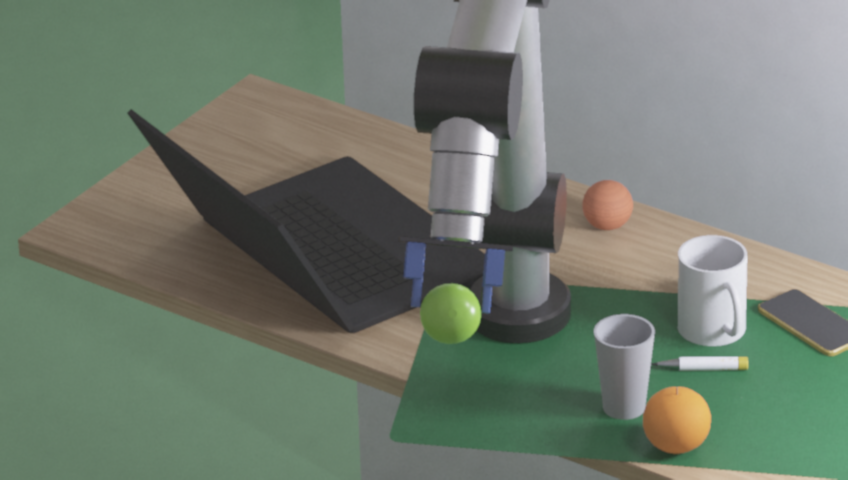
What is the true length of the cup at pixel (x=624, y=363), not its size in pixels? Use a full sentence. Based on the photo, the length of the cup at pixel (x=624, y=363) is estimated at 0.4 feet.
Tell me if the cup at pixel (x=624, y=363) would slide into a 0.35 feet opening without touching the sides. Write 1 for yes and 0 for no. 1
Estimate the ball at pixel (x=607, y=205)'s real width, not how big it looks in the image. Use a full sentence. A gripper closing on the ball at pixel (x=607, y=205) needs an opening of about 0.2 feet.
Tell me the distance from the viewpoint to the phone at pixel (x=808, y=321). Use a full sentence. From the viewpoint of this photo, the phone at pixel (x=808, y=321) is 16.4 feet away.
Say how far the laptop at pixel (x=329, y=233) is from the ball at pixel (x=607, y=205). Use a full sentence. Taking depth into account, the laptop at pixel (x=329, y=233) and the ball at pixel (x=607, y=205) are 1.2 feet apart.
